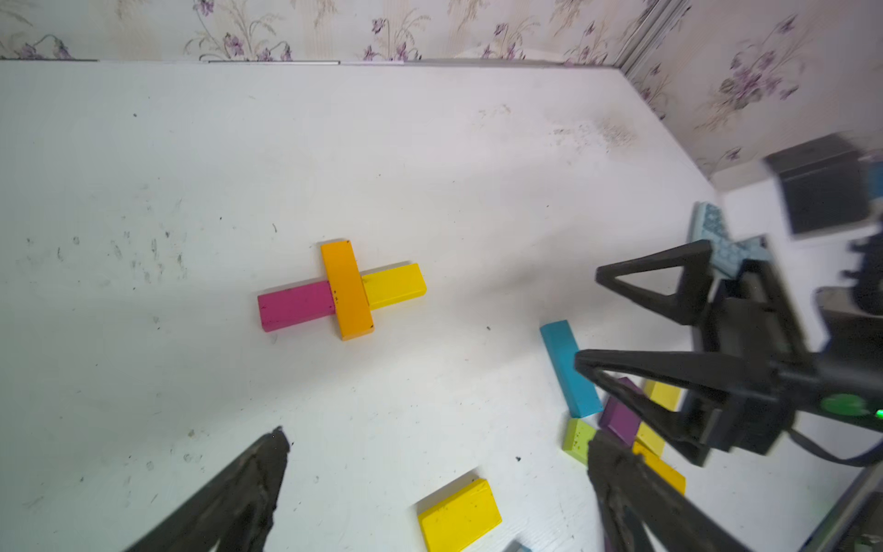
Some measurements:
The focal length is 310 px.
Verify: TCP axis passes within 5 centimetres of the yellow block at (395, 284). Return a boolean.
False
how far do the fingers have to go forward to get to the yellow block at (395, 284)
Say it as you would aloud.
Twenty-one centimetres
Say how far the tool tip is from the orange block at (347, 289). Say it as you would aloud.
Twenty-two centimetres
